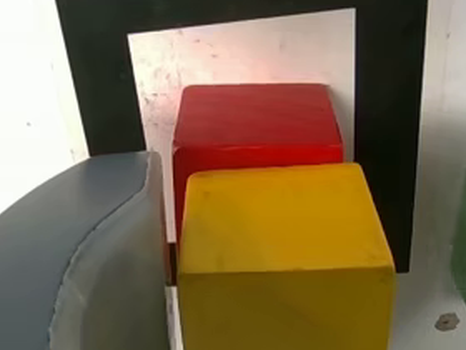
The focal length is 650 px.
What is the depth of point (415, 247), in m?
0.208
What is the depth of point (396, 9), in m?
0.170
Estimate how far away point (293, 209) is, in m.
0.133
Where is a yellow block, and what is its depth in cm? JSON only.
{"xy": [287, 277], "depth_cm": 11.9}
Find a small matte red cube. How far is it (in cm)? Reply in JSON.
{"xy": [232, 125], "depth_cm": 16.3}
